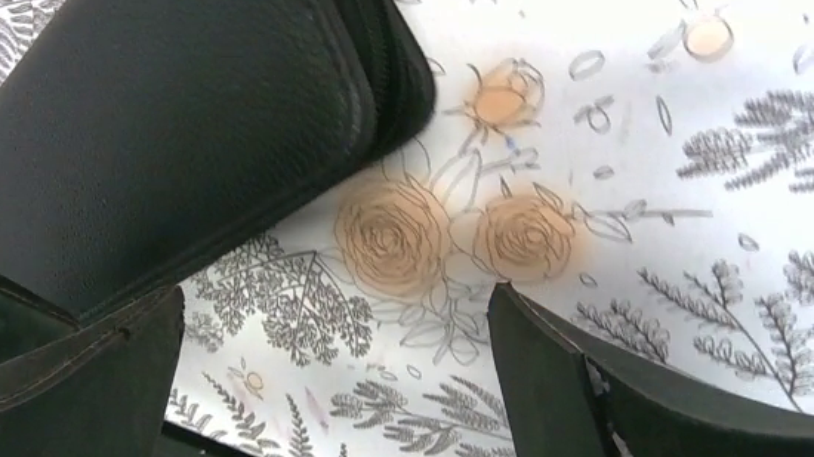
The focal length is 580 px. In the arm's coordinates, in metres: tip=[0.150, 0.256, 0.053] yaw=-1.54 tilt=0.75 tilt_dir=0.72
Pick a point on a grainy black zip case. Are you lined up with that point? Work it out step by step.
Grainy black zip case: at (233, 61)
Going straight down, the gripper lands at: (404, 255)
Gap right in the image ≈ -0.037 m
Gap up in the image ≈ 0.059 m
Image right, in the arm's axes = (cos(yaw), sin(yaw)) = (cos(-1.54), sin(-1.54)) = (0.031, -1.000)
Image up, in the arm's axes = (-sin(yaw), cos(yaw)) = (1.000, 0.031)
Move = gap right × image right + gap up × image up = -0.037 × (0.031, -1.000) + 0.059 × (1.000, 0.031) = (0.058, 0.039) m
New position = tip + move = (0.150, 0.256) + (0.058, 0.039) = (0.208, 0.295) m
Length of the move = √(0.058² + 0.039²) = 0.070 m
Lined up (within 0.02 m)? 0.070 ≥ 0.02, so no
